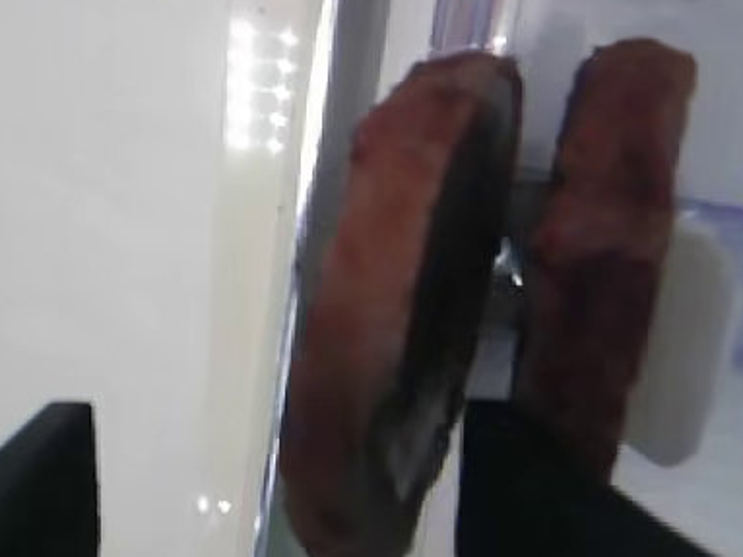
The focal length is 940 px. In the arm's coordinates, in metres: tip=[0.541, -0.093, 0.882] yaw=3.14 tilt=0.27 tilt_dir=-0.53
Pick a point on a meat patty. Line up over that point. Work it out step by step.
Meat patty: at (404, 321)
Going straight down, the gripper lands at: (283, 453)
Error right in the picture ≈ 0.015 m
Error up in the picture ≈ 0.020 m
Picture right, in the arm's axes = (cos(yaw), sin(yaw)) = (cos(3.14), sin(3.14)) = (-1.000, 0.002)
Picture up, in the arm's axes = (-sin(yaw), cos(yaw)) = (-0.002, -1.000)
Move = error right * picture right + error up * picture up = 0.015 * (-1.000, 0.002) + 0.020 * (-0.002, -1.000) = (-0.015, -0.020) m
New position = tip + move = (0.541, -0.093) + (-0.015, -0.020) = (0.526, -0.113) m
Distance to move = sqrt((-0.015)^2 + (-0.020)^2) = 0.025 m
Lined up before moving (within 0.02 m)? 0.025 >= 0.02, so no
